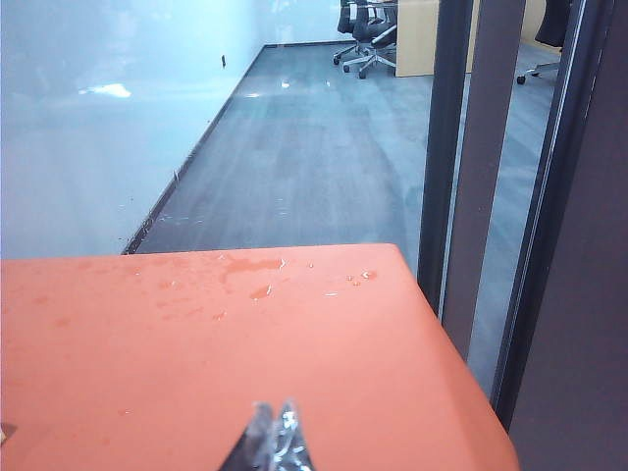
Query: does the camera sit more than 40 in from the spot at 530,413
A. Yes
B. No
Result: B.
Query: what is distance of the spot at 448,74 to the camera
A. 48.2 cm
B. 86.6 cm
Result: A.
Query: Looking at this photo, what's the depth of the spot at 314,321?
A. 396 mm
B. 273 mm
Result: A.
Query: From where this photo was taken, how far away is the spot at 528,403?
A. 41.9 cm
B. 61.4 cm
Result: B.
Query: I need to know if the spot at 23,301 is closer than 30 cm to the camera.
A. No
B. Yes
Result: A.
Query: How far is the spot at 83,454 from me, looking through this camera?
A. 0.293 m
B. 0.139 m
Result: A.
